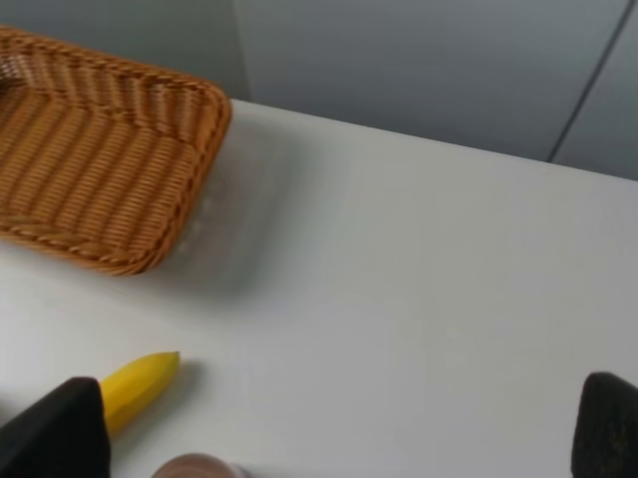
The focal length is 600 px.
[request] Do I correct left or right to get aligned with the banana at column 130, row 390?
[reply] left
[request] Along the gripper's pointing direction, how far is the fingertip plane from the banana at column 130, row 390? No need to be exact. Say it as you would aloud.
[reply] eleven inches
